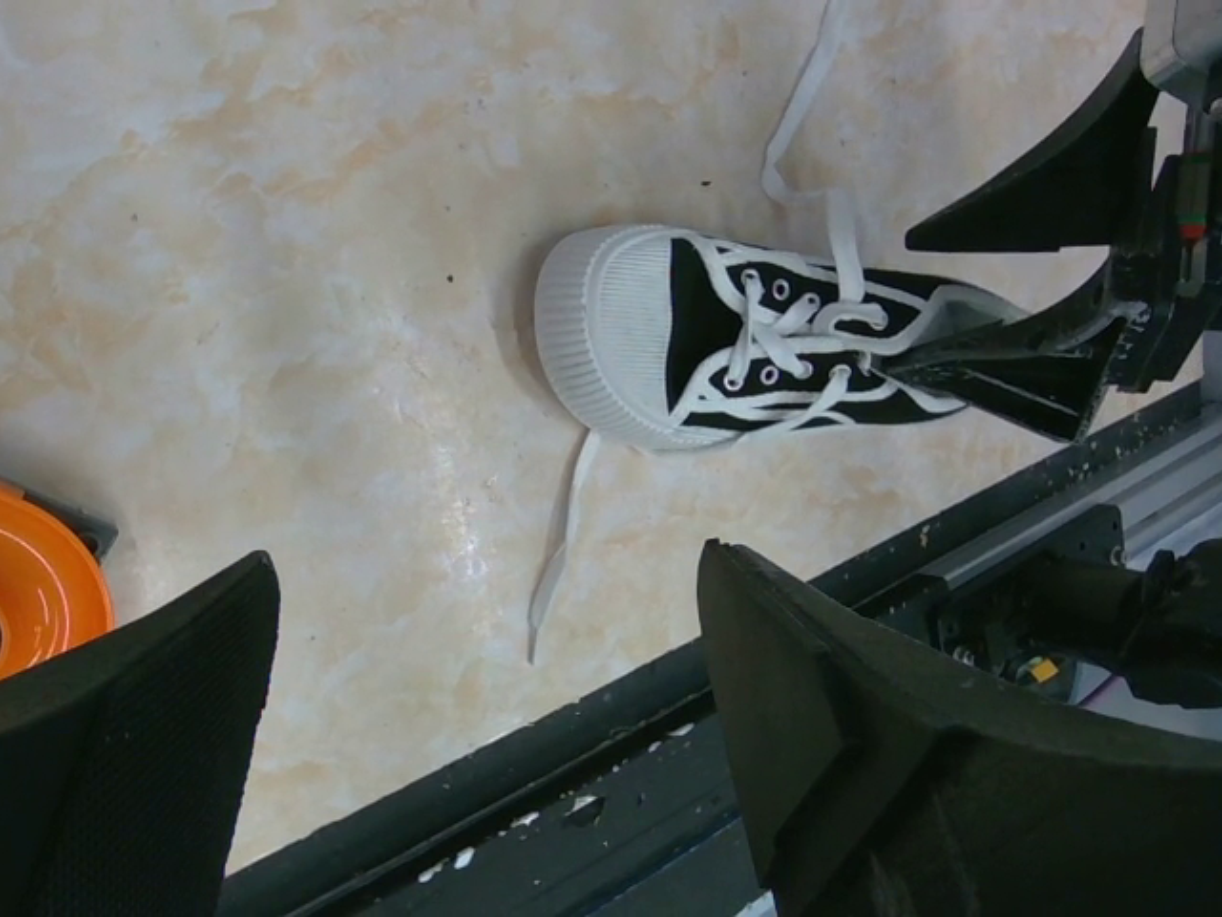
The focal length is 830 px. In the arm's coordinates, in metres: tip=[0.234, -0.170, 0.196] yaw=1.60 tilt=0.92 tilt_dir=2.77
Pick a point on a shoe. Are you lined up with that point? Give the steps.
Shoe: at (707, 348)
Where the gripper would land, going straight down: (277, 487)
Offset right in the picture ≈ 0.167 m
Offset up in the picture ≈ 0.055 m
Picture right, in the arm's axes = (cos(yaw), sin(yaw)) = (cos(1.60), sin(1.60)) = (-0.029, 1.000)
Picture up, in the arm's axes = (-sin(yaw), cos(yaw)) = (-1.000, -0.029)
Move = offset right · picture right + offset up · picture up = 0.167 · (-0.029, 1.000) + 0.055 · (-1.000, -0.029) = (-0.060, 0.165) m
New position = tip + move = (0.234, -0.170) + (-0.060, 0.165) = (0.174, -0.005) m
Length of the move = √((-0.060)² + 0.165²) = 0.176 m
Lined up (within 0.02 m)? 0.176 ≥ 0.02, so no
